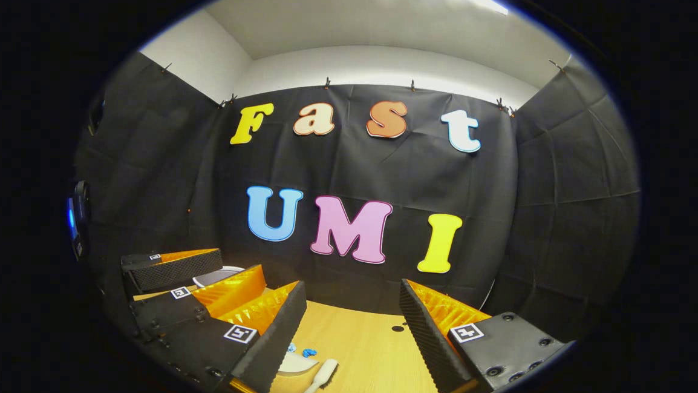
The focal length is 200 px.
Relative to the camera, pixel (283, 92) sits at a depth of 123 centimetres.
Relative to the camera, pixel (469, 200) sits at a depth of 82 centimetres.
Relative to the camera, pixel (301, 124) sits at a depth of 113 centimetres.
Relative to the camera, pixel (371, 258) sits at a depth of 89 centimetres.
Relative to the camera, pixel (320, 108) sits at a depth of 112 centimetres.
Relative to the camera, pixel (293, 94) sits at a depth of 120 centimetres.
